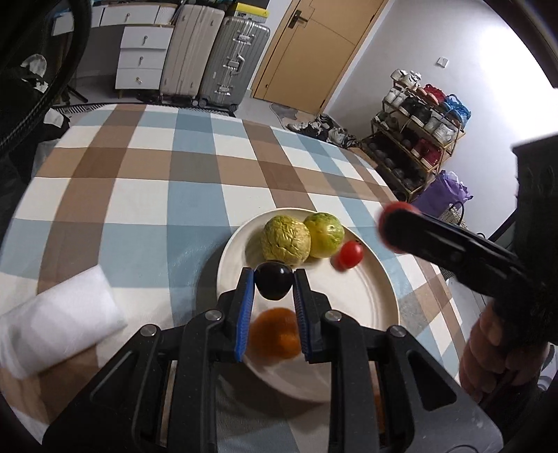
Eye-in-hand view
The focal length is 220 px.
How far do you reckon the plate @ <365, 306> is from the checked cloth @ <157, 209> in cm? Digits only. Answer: 25.5
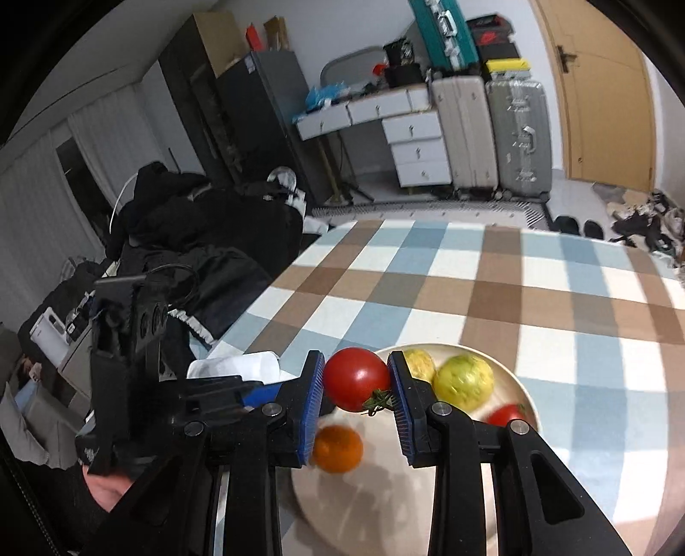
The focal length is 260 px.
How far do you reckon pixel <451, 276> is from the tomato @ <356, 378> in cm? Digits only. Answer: 25.3
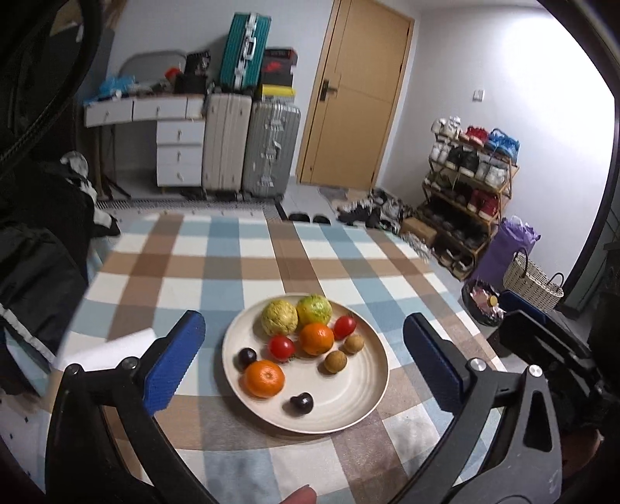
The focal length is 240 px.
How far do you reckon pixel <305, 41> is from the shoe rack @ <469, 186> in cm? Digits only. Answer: 186.0
